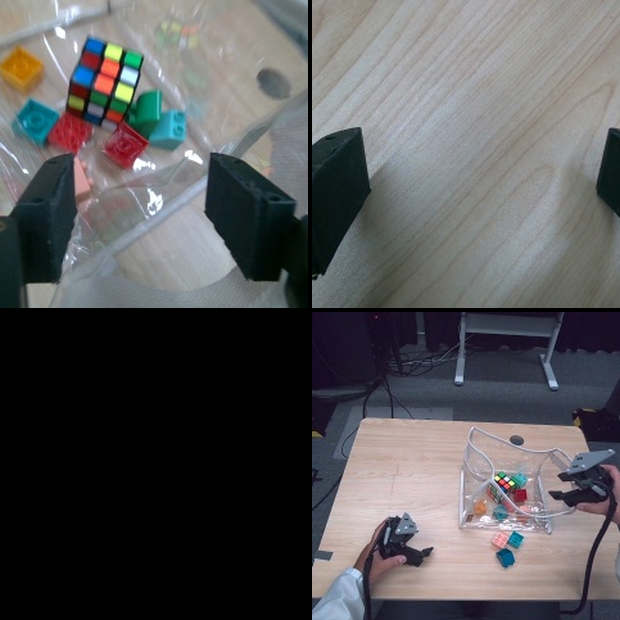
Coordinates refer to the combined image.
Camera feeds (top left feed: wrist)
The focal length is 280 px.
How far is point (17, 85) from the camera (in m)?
0.268
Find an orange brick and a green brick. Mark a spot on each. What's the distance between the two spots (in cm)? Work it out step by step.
Orange brick: at (21, 66), depth ≈ 27.1 cm
Green brick: at (145, 107), depth ≈ 25.6 cm
Gap in the image plane ≈ 12.7 cm
Depth gap = 27.1 − 25.6 = 1.5 cm
Total distance = √(gap in the image plane² + depth gap²) = √(12.7² + 1.5²) = 12.8 cm
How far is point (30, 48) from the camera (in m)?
0.302
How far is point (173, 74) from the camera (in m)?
0.330
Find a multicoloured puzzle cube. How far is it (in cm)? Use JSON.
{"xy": [105, 80], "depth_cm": 23.8}
